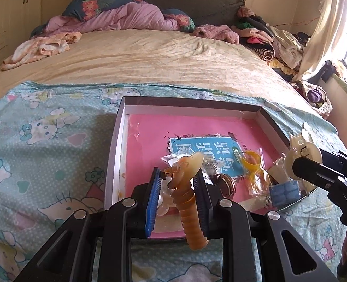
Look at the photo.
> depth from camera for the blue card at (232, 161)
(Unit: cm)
Roughly 24 centimetres
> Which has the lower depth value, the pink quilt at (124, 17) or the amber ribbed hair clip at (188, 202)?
The amber ribbed hair clip
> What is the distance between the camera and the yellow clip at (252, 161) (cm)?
Roughly 24 centimetres
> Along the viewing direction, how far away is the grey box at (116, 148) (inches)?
Roughly 8 inches
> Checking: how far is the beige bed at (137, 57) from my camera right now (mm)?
Roughly 540 millimetres
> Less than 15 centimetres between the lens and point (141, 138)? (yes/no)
No
